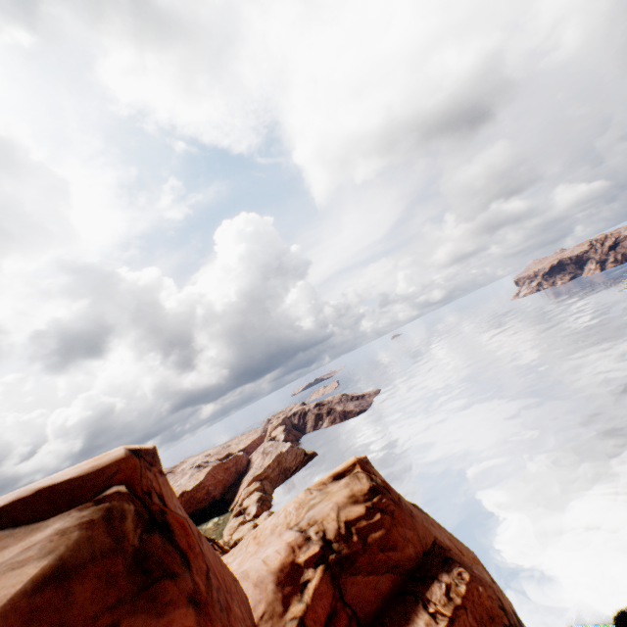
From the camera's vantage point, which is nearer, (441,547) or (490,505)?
(441,547)

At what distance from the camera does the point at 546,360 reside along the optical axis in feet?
257

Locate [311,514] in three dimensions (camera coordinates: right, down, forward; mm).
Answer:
(-152, 12483, 19438)

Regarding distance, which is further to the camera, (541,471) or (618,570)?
(541,471)

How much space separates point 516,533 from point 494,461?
50.7 ft

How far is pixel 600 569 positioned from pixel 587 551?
2119 millimetres

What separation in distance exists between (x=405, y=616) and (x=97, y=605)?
617 inches

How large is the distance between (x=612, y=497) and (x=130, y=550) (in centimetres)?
4776

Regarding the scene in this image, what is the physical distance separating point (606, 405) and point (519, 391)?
1973 cm

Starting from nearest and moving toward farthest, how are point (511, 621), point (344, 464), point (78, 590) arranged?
point (78, 590) < point (511, 621) < point (344, 464)

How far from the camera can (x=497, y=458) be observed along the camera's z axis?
49719 millimetres

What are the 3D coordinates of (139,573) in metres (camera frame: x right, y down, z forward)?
(-2.73, 4.09, 4.93)

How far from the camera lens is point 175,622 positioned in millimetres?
4438

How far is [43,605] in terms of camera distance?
4156mm

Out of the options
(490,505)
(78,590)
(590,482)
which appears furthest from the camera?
(490,505)

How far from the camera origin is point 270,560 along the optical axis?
52.0 feet

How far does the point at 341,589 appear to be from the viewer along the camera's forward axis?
49.6 feet

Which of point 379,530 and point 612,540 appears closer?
point 379,530

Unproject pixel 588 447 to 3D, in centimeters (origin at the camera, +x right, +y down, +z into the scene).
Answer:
(3714, 1808, 4238)

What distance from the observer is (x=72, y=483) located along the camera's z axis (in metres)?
6.26

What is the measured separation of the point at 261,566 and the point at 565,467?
44216mm

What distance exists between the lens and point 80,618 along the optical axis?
165 inches

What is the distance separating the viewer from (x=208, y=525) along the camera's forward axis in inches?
2936
